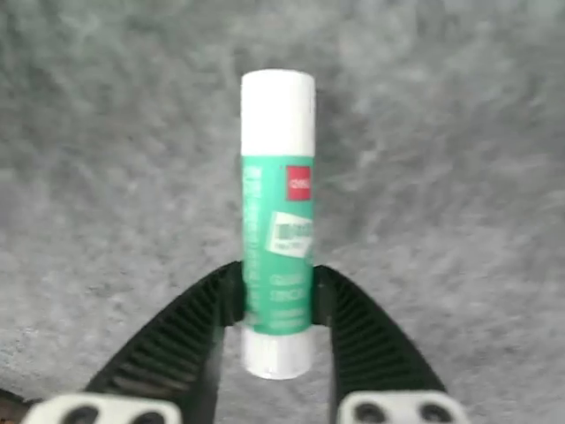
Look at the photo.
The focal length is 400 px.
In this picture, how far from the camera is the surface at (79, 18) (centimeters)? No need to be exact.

Estimated at 12 centimeters.

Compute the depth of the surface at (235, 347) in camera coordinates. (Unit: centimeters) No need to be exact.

21 centimeters or so.

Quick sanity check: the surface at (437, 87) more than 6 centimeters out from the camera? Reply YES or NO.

YES

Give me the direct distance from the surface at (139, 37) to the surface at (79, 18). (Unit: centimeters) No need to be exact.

Looks like 2 centimeters.

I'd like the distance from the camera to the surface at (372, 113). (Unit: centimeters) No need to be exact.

Roughly 12 centimeters from the viewpoint.

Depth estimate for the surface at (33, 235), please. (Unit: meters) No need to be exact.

Estimated at 0.18 meters.

